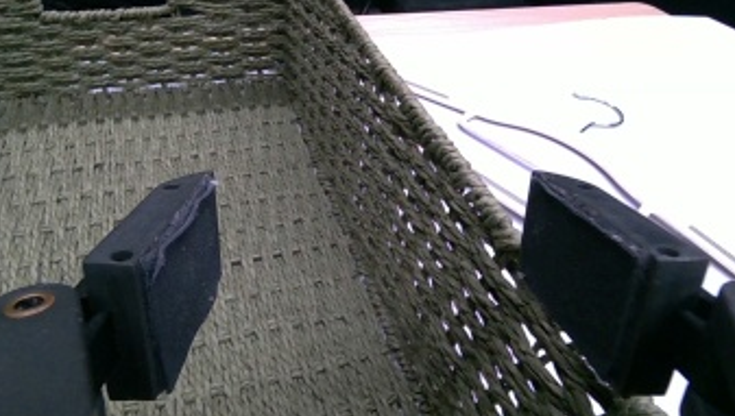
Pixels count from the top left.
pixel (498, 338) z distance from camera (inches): 6.1
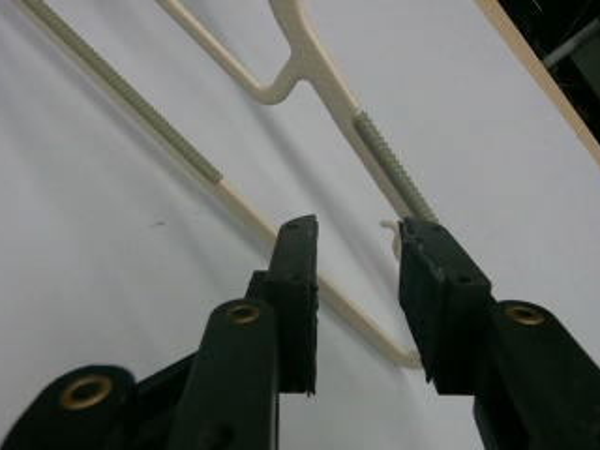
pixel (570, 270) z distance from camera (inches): 11.8
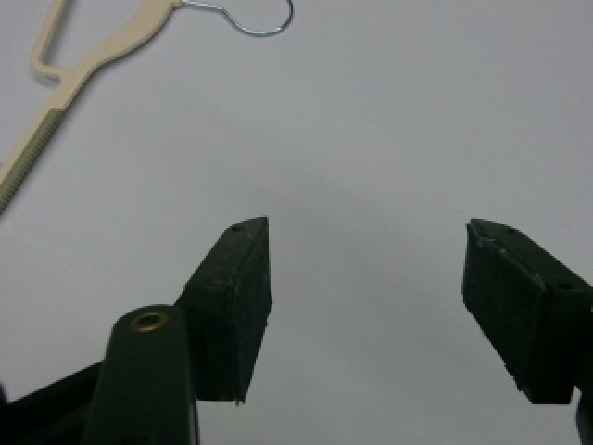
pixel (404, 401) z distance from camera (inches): 8.2
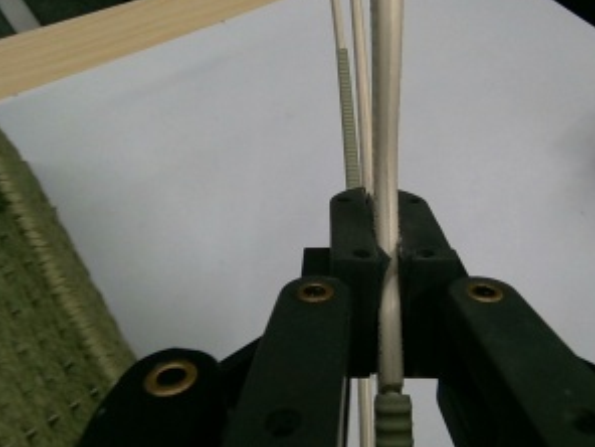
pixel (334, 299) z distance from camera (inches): 2.9
